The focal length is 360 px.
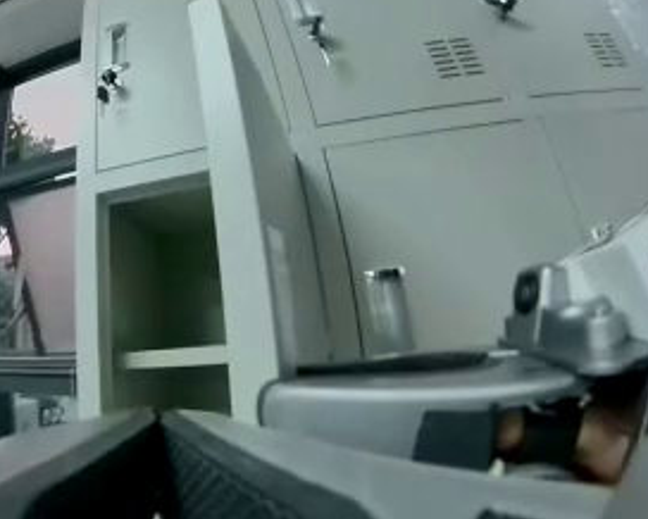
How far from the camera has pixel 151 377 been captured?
1.548 feet

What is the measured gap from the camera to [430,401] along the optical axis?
0.107 m

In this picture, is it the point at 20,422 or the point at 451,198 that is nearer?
the point at 451,198

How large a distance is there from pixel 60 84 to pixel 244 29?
1.432 metres

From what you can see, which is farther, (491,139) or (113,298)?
(491,139)

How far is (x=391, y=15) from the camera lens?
47.6 cm

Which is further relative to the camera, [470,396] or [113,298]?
[113,298]

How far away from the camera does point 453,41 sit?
47.5 cm

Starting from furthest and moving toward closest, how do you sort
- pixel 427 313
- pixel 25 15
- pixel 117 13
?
pixel 25 15 → pixel 117 13 → pixel 427 313

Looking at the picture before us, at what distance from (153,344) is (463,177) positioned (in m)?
0.484

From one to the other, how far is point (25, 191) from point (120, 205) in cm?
114.5

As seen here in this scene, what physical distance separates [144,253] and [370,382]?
508 mm

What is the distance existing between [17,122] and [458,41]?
177.6 centimetres

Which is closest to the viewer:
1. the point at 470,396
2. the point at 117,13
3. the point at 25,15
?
the point at 470,396

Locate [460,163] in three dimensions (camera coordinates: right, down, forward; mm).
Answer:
(163, -107, 438)

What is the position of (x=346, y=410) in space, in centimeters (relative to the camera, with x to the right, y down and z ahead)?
(0.9, 4.8, 11.8)

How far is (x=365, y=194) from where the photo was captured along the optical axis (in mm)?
418

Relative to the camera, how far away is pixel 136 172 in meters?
0.394

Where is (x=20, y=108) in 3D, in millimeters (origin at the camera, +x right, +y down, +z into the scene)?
(-1388, -755, 1206)

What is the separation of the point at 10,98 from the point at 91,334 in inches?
68.30

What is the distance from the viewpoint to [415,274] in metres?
0.406

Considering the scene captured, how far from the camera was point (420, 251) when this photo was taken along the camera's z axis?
0.412 m

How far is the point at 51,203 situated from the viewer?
44.33 inches
